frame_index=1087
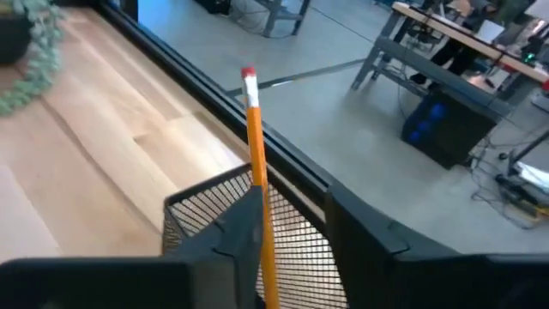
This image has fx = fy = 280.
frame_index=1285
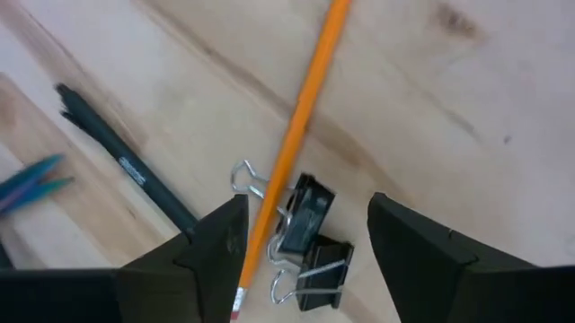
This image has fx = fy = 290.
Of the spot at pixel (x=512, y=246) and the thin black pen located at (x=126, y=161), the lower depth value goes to the spot at pixel (x=512, y=246).
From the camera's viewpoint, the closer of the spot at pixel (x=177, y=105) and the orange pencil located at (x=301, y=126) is the orange pencil located at (x=301, y=126).
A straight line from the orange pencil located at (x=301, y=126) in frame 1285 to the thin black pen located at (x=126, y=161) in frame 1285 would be 0.10 m long.
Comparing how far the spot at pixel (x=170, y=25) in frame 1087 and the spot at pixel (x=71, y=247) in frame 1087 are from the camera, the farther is the spot at pixel (x=170, y=25) in frame 1087.
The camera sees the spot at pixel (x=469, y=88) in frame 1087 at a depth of 2.13 m.
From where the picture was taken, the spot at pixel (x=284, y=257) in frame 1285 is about 0.15 m away.
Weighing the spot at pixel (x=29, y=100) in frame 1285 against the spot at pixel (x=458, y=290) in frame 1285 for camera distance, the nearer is the spot at pixel (x=458, y=290) in frame 1285.
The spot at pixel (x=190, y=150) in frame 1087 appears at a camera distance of 0.28 m.
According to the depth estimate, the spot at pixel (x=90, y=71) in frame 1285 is 0.17 m from the camera.
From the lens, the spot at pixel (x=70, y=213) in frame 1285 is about 0.19 m away.
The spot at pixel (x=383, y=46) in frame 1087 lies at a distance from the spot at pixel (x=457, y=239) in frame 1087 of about 1.67 m.
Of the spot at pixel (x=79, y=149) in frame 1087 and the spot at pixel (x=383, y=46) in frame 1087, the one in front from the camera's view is the spot at pixel (x=79, y=149) in frame 1087.
